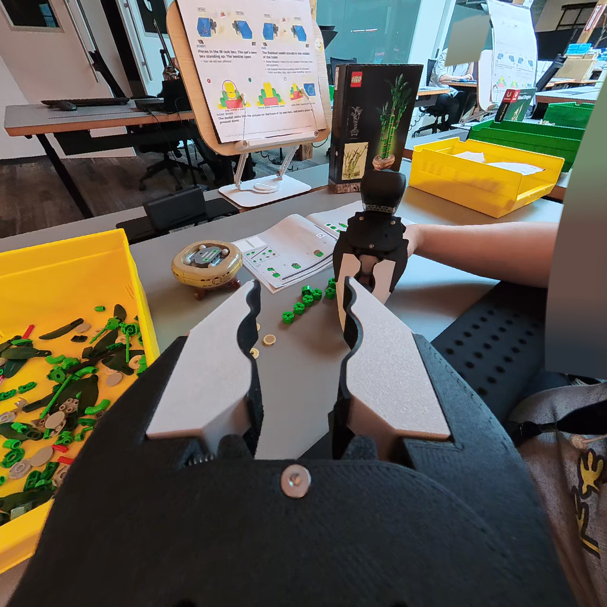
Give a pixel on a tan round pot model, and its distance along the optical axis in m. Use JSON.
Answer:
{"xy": [207, 264], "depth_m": 0.368}

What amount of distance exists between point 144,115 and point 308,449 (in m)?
1.77

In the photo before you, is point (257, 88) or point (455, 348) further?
point (257, 88)

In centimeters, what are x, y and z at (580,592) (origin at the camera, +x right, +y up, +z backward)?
(20.4, -21.3, -18.8)

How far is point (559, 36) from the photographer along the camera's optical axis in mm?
4474

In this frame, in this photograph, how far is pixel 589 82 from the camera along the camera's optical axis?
14.841ft

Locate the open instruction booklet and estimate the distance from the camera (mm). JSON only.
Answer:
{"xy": [289, 249], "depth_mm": 492}

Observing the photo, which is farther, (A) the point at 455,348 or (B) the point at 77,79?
(B) the point at 77,79

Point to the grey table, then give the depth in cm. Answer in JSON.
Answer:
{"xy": [427, 295], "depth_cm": 40.5}

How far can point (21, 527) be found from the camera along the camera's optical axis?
0.16 meters

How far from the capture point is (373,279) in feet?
1.06

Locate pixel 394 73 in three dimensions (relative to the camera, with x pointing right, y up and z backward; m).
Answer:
(0.202, 0.509, -0.564)

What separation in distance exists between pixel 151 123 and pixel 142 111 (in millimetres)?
172

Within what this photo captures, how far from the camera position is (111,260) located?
1.140ft

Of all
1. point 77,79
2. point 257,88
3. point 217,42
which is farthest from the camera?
point 77,79

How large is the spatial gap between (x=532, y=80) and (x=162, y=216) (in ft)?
5.88

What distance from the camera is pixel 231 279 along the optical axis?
39.6cm

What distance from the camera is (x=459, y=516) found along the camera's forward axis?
0.04 metres

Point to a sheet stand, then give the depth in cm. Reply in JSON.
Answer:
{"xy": [256, 72], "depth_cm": 51.8}

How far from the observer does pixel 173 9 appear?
1.401ft

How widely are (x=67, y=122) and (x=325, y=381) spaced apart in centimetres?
168.4
